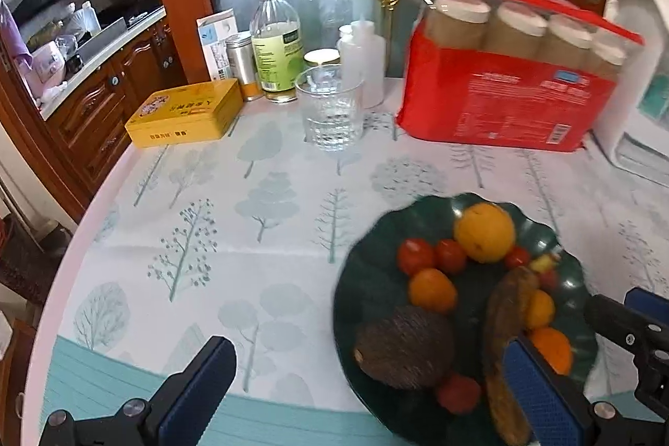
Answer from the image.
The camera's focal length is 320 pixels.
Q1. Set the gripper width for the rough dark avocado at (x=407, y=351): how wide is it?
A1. Approximately 2.7 inches.

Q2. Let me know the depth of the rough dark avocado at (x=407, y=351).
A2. Approximately 7.7 inches.

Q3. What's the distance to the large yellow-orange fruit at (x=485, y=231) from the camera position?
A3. Approximately 10.2 inches.

